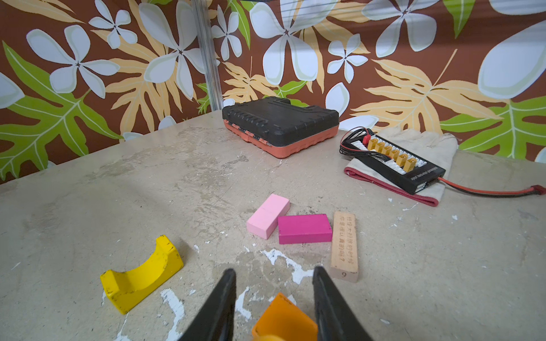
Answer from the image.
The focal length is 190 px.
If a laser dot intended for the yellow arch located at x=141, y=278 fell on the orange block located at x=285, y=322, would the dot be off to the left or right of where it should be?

right

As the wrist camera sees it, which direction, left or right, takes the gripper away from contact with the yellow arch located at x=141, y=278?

right

